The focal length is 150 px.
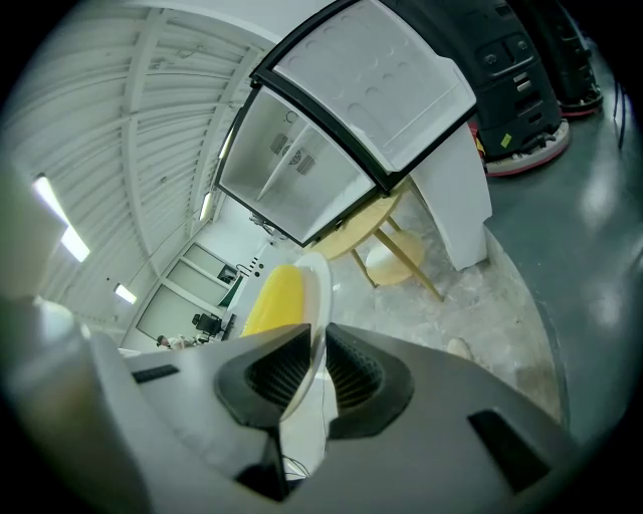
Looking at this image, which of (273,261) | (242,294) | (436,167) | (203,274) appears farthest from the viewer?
(203,274)

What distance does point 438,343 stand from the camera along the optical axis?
1.982 ft

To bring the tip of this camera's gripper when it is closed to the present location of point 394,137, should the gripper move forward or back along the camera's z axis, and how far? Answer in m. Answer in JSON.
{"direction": "forward", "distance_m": 0.164}

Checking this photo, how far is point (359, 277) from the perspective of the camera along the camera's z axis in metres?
1.35

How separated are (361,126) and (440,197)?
0.42m

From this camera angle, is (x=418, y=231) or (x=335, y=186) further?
(x=418, y=231)

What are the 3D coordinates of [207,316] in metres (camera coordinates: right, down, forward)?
(-3.250, 1.805, 3.575)

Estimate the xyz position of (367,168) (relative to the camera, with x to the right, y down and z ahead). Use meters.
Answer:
(0.121, -0.225, 0.357)

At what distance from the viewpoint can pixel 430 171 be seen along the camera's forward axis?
1.373 feet

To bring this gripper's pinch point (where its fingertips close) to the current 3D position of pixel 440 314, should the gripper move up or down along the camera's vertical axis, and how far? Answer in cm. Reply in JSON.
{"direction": "down", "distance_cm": 28.5}

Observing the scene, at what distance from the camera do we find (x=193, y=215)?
3.66 metres

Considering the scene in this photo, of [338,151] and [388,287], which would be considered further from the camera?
[388,287]

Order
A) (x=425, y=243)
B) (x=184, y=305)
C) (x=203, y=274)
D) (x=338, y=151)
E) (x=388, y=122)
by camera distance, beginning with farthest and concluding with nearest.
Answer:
(x=203, y=274) > (x=184, y=305) > (x=425, y=243) > (x=338, y=151) > (x=388, y=122)

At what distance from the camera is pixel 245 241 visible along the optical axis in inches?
175.64

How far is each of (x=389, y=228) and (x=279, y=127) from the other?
1.15 meters

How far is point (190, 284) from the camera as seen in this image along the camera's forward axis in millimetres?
3922

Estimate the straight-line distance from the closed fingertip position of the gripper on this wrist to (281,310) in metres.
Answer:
0.04

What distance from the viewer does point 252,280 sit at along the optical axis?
8.725ft

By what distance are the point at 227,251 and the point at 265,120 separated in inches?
201.39

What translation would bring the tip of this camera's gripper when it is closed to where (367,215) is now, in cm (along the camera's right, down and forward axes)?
(15.5, -17.6, 35.9)

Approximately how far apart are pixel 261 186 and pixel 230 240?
4.65 m

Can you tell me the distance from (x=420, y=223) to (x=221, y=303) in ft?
17.27

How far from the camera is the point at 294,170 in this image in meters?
0.63

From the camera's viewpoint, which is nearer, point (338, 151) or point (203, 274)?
point (338, 151)

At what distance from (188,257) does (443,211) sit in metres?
6.13

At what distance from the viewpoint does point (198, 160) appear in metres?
2.53

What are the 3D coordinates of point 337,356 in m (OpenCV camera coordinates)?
(0.011, 0.068, 0.089)
